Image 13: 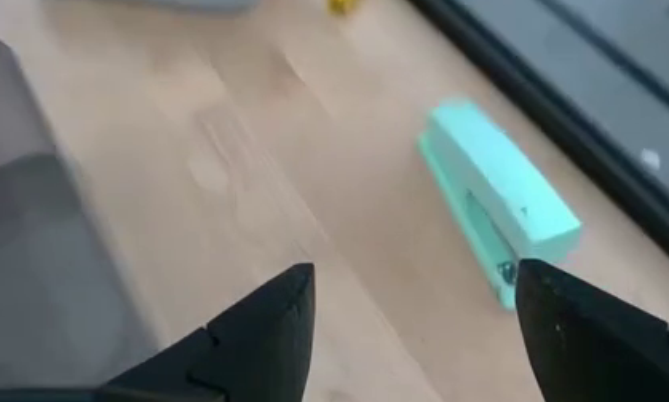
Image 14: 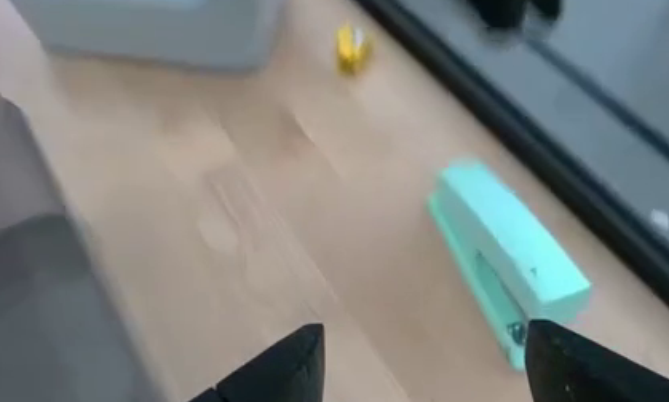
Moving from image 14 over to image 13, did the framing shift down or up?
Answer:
down
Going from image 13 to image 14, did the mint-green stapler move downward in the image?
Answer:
yes
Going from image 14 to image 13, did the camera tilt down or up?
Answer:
down
